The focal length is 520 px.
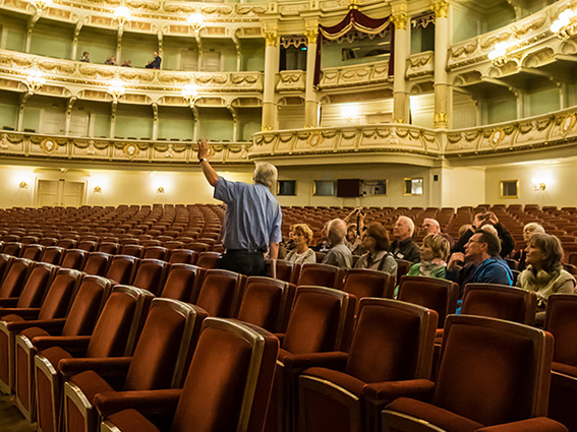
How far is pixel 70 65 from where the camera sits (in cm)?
1852

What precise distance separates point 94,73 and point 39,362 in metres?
18.5

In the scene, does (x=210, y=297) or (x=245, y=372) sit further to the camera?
(x=210, y=297)

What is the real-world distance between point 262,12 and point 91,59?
6659 mm

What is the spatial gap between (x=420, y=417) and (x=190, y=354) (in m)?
0.90

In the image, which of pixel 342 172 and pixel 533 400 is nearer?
pixel 533 400

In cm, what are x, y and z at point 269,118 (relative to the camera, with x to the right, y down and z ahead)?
(-67, -358, 1872)

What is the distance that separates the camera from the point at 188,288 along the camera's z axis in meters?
3.23

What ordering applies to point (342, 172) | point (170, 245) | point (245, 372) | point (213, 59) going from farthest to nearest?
point (213, 59)
point (342, 172)
point (170, 245)
point (245, 372)

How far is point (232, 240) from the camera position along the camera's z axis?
144 inches

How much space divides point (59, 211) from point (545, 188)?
42.4 feet

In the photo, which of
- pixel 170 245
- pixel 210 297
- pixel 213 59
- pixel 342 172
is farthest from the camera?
pixel 213 59

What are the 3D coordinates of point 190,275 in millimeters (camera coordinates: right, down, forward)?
(-587, 357, 3280)

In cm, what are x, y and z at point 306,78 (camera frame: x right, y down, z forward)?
(68, -495, 1823)

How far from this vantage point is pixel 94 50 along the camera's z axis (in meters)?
19.9

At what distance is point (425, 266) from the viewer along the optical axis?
3653 mm

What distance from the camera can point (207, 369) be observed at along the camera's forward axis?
1.67 m

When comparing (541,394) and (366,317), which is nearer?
(541,394)

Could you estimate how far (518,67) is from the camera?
13.6 m

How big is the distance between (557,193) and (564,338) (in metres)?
12.8

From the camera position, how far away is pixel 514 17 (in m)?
15.7

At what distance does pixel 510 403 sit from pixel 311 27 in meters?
18.1

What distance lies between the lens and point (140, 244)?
6152 millimetres
